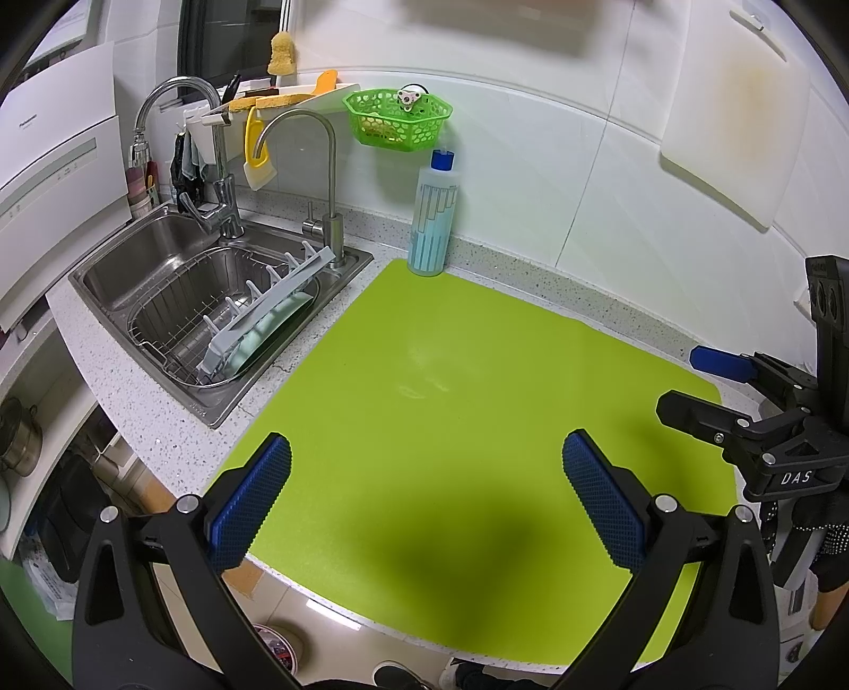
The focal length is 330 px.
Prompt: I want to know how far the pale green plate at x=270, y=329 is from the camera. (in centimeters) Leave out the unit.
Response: 36.1

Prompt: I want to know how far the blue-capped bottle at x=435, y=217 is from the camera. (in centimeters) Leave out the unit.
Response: 46.8

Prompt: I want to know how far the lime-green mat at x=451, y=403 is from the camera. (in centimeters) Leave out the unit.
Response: 38.0

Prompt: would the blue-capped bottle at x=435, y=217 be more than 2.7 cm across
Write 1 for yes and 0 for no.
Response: 1

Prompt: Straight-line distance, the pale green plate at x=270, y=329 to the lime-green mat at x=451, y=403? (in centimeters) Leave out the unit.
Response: 23.3

